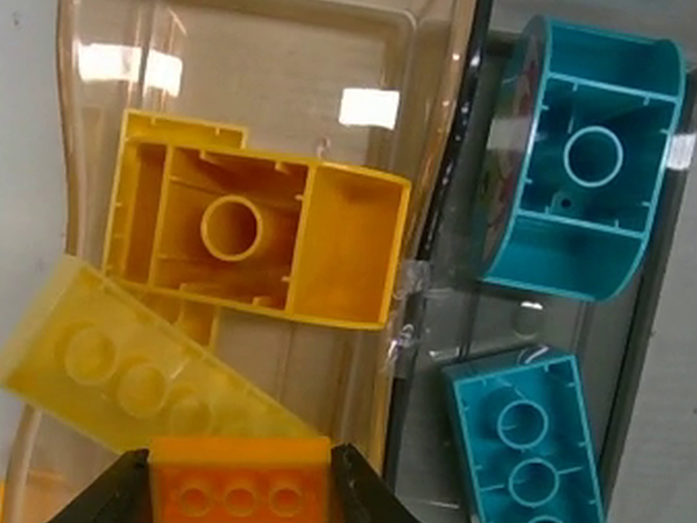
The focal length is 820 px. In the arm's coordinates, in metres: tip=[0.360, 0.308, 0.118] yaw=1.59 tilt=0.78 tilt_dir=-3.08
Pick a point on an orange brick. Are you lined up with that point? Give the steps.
Orange brick: pixel (238, 501)
Going straight down, the gripper lands at: (244, 467)
Gap right in the image: about 0.000 m
Gap up in the image: about -0.004 m
Image right, in the arm's axes = (cos(yaw), sin(yaw)) = (cos(1.59), sin(1.59)) = (-0.019, 1.000)
Image up, in the arm's axes = (-sin(yaw), cos(yaw)) = (-1.000, -0.019)
Move = gap right * image right + gap up * image up = 0.000 * (-0.019, 1.000) + (-0.004) * (-1.000, -0.019) = (0.004, 0.000) m
New position = tip + move = (0.360, 0.308) + (0.004, 0.000) = (0.364, 0.308) m
Length of the move = sqrt(0.004^2 + 0.000^2) = 0.004 m
Lined up (within 0.02 m)? 0.004 < 0.02, so yes
